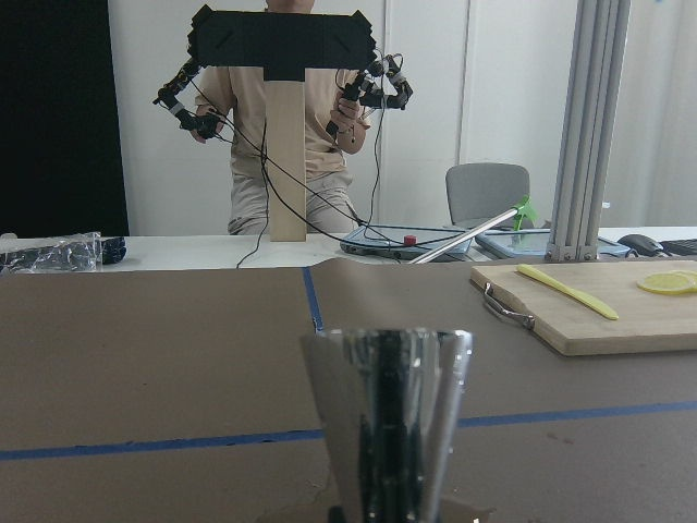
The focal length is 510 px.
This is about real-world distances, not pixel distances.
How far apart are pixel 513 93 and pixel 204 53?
1937mm

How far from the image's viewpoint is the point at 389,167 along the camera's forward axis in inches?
104.62

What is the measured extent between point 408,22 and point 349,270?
7.089ft

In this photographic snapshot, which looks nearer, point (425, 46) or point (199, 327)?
point (199, 327)

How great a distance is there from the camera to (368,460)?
0.373 feet

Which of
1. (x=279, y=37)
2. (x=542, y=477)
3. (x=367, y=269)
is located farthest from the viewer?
(x=279, y=37)

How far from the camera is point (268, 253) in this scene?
47.18 inches

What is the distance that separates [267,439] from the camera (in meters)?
0.329

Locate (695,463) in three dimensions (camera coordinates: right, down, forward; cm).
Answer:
(21.3, 12.3, 30.9)

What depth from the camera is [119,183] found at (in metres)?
2.339

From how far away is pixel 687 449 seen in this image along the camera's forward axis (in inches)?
12.69

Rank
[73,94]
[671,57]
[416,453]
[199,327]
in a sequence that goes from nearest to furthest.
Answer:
[416,453] → [199,327] → [73,94] → [671,57]

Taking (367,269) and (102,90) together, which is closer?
(367,269)

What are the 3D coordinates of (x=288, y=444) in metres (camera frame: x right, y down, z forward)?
(-0.039, 0.116, 0.326)

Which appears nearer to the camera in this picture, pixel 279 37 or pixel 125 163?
pixel 279 37

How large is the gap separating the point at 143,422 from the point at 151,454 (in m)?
0.040

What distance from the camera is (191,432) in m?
0.337

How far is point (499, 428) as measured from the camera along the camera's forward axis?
0.344 meters

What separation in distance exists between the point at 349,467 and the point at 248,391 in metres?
0.287

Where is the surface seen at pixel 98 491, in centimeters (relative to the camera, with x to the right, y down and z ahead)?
(-14.0, 12.7, 28.2)

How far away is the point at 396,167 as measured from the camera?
2.664 meters

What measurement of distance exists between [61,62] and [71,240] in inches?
61.34

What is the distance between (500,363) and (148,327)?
0.338 meters
